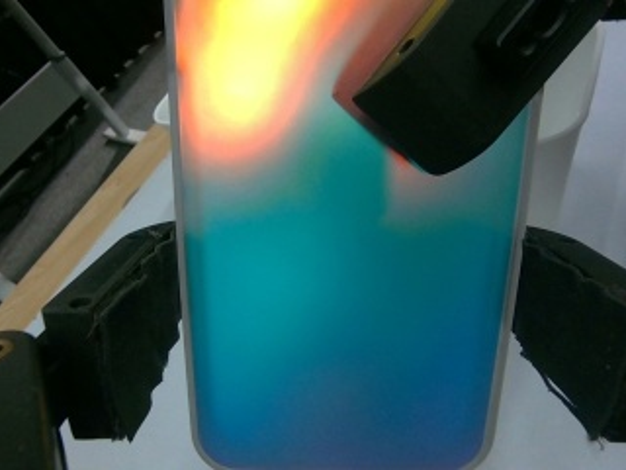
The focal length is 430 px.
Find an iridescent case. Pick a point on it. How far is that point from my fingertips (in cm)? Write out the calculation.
Where the fingertips would meet: at (341, 263), depth ≈ 11.4 cm
Iridescent case: at (349, 261), depth ≈ 7.8 cm
Ahead = object depth - fingertip depth = 7.8 - 11.4 = -3.6 cm
Right of the fingertips ≈ -0.2 cm
Down from the fingertips ≈ -0.3 cm
Straight-line distance = sqrt(ahead^2 + right^2 + down^2) = sqrt((-3.6)^2 + (-0.2)^2 + (-0.3)^2) = 3.6 cm
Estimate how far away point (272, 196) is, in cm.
7.6
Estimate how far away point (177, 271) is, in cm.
8.8
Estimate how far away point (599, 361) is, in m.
0.068
